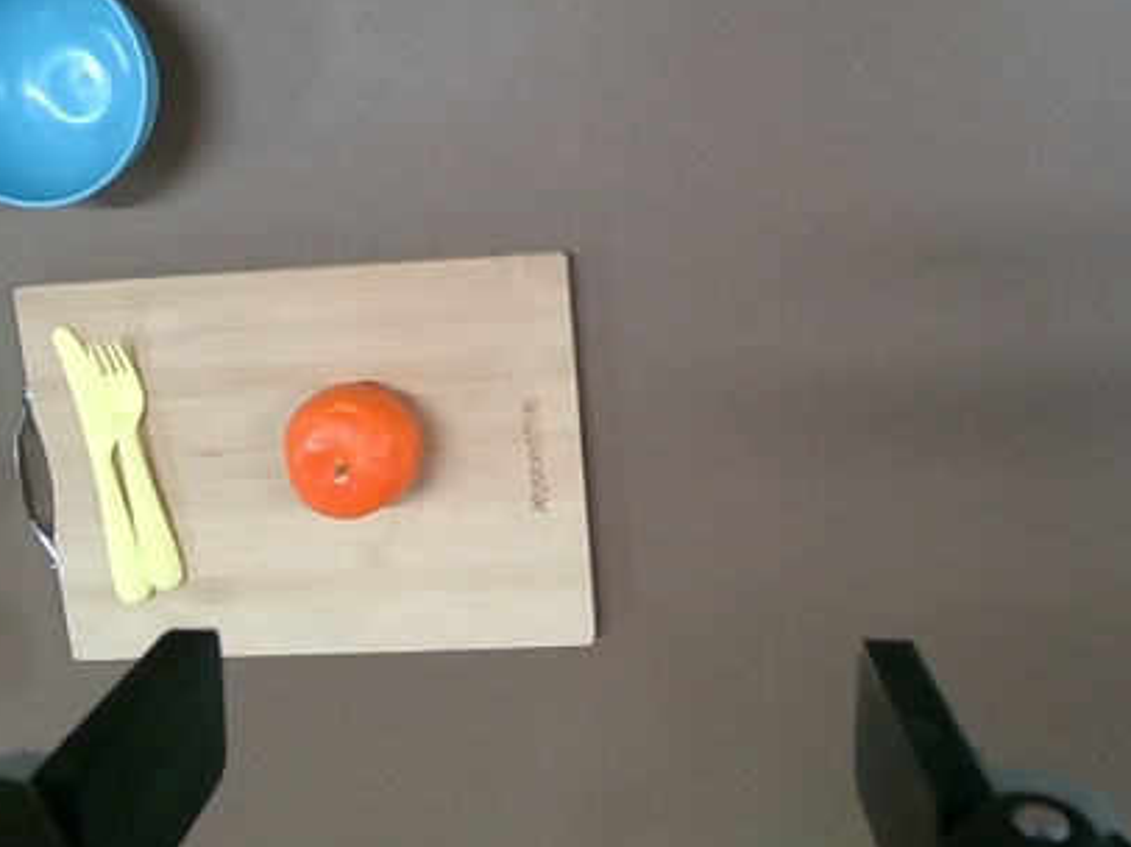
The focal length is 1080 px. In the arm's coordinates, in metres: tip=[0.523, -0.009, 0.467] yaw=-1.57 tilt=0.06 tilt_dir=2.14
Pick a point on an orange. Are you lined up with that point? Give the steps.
Orange: at (352, 433)
Spot straight below the gripper: (636, 300)
Gap right in the picture: about -0.151 m
Gap up in the picture: about -0.062 m
Picture right, in the arm's axes = (cos(yaw), sin(yaw)) = (cos(-1.57), sin(-1.57)) = (0.001, -1.000)
Picture up, in the arm's axes = (-sin(yaw), cos(yaw)) = (1.000, 0.001)
Move = gap right * picture right + gap up * picture up = -0.151 * (0.001, -1.000) + (-0.062) * (1.000, 0.001) = (-0.062, 0.151) m
Target = tip + move = (0.523, -0.009) + (-0.062, 0.151) = (0.461, 0.142) m
Length of the move = sqrt((-0.062)^2 + 0.151^2) = 0.163 m
Lined up (within 0.02 m)? 0.163 >= 0.02, so no
